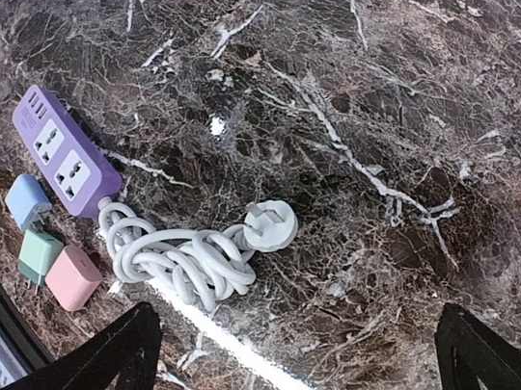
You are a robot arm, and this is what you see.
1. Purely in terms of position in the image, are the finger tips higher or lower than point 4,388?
higher
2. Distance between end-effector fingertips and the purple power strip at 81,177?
9.1 in
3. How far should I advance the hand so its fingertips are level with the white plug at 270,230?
4.0 in
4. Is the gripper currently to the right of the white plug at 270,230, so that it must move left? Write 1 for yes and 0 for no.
1
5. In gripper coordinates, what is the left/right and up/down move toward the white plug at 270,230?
left by 0.7 in; down by 1.6 in
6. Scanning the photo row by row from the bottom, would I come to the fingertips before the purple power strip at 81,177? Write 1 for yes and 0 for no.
1
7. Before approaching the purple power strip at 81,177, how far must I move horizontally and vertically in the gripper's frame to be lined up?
left by 7.1 in; down by 1.1 in
